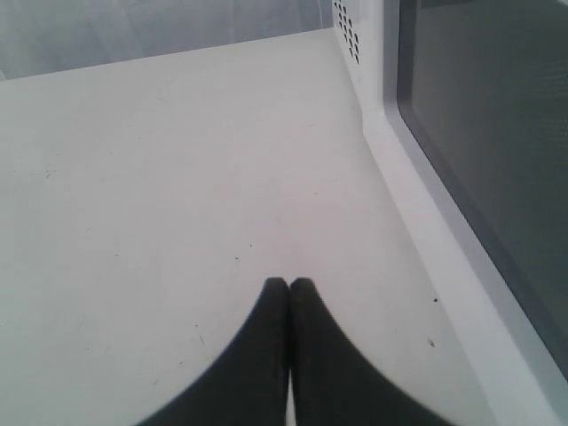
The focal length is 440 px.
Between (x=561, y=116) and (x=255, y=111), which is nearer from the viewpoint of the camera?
(x=561, y=116)

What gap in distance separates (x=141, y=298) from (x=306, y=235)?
0.130 m

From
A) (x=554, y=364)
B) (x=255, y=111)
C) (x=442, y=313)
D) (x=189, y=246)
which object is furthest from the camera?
(x=255, y=111)

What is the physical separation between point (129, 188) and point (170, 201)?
2.04 inches

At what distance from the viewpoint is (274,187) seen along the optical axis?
39.1cm

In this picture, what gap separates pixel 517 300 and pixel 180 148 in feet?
1.137

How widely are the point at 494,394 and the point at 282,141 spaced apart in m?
0.292

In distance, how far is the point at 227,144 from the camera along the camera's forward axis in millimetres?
451

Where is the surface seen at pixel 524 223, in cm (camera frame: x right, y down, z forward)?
(10.9, 1.3, 19.9)

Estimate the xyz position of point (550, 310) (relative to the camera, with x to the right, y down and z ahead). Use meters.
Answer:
(0.112, 0.049, 0.183)

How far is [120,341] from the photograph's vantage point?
0.288 m

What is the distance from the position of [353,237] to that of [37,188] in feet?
1.035

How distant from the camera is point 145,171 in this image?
1.424 feet

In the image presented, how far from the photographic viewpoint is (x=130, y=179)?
428mm

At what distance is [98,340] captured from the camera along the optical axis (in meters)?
0.291

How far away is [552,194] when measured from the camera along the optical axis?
0.182 meters

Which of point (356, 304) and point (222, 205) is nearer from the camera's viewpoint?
point (356, 304)

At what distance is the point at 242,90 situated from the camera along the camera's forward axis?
0.531 m

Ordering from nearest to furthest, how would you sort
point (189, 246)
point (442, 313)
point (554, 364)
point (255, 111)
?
point (554, 364) → point (442, 313) → point (189, 246) → point (255, 111)

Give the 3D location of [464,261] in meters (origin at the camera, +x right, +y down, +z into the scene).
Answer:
(0.096, 0.036, 0.231)

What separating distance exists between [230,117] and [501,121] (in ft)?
1.079

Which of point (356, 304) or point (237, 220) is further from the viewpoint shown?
point (237, 220)

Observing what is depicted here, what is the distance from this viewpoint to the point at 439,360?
9.86 inches
